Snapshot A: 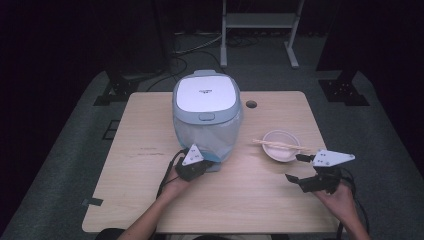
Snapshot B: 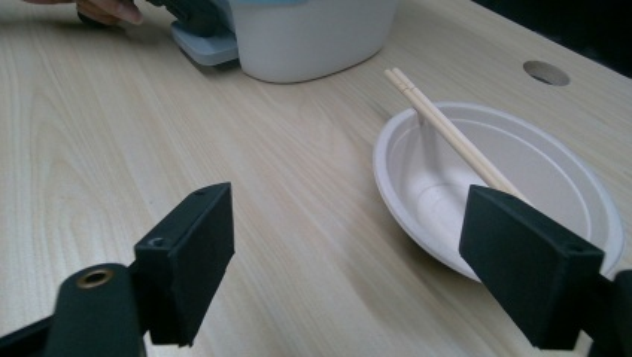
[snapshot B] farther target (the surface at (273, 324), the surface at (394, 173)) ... the surface at (394, 173)
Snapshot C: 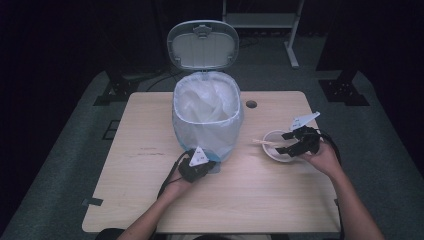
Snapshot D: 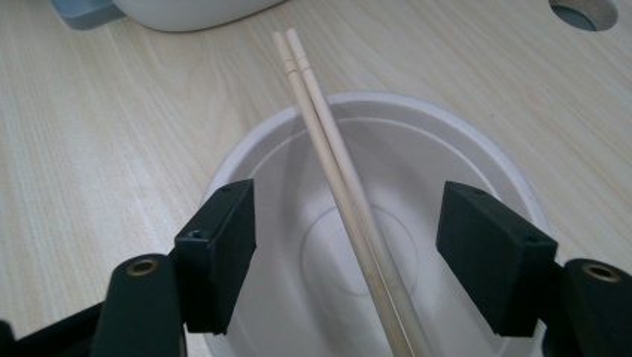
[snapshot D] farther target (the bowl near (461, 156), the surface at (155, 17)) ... the surface at (155, 17)
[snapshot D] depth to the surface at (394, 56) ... 21.2 centimetres
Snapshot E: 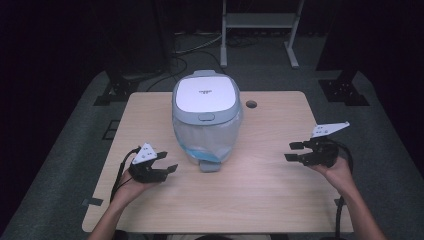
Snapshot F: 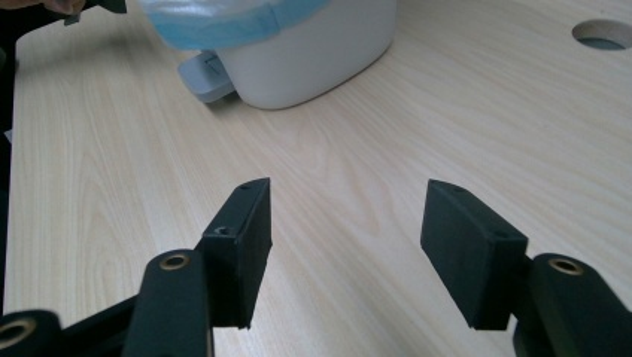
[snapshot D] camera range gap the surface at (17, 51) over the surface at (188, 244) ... 13.5 centimetres
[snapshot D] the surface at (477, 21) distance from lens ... 22.8 centimetres
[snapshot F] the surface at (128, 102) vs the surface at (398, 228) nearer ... the surface at (398, 228)
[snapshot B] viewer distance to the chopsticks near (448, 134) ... 19.1 centimetres
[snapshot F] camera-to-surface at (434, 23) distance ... 33.7 centimetres
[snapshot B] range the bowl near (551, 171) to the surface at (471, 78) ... 16.2 centimetres
